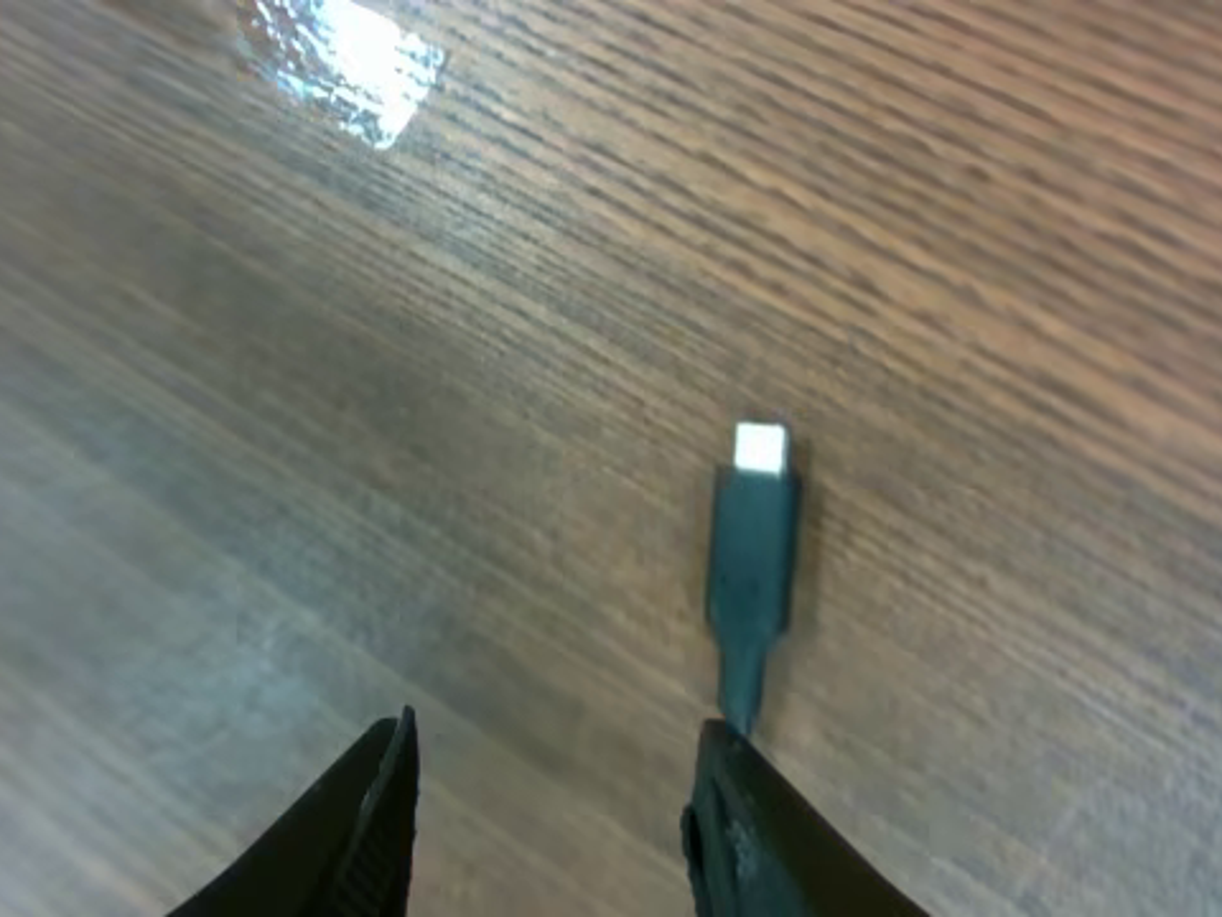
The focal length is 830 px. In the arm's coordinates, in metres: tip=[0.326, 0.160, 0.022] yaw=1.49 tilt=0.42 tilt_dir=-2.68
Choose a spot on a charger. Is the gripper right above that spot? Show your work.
Charger: at (752, 551)
Where the gripper would land: (605, 665)
Error right in the image ≈ 0.021 m
Error up in the image ≈ 0.020 m
Image right, in the arm's axes = (cos(yaw), sin(yaw)) = (cos(1.49), sin(1.49)) = (0.081, 0.997)
Image up, in the arm's axes = (-sin(yaw), cos(yaw)) = (-0.997, 0.081)
Move = error right × image right + error up × image up = 0.021 × (0.081, 0.997) + 0.020 × (-0.997, 0.081) = (-0.018, 0.023) m
New position = tip + move = (0.326, 0.160) + (-0.018, 0.023) = (0.308, 0.183) m
Length of the move = √((-0.018)² + 0.023²) = 0.029 m
Lined up (within 0.02 m)? 0.029 ≥ 0.02, so no
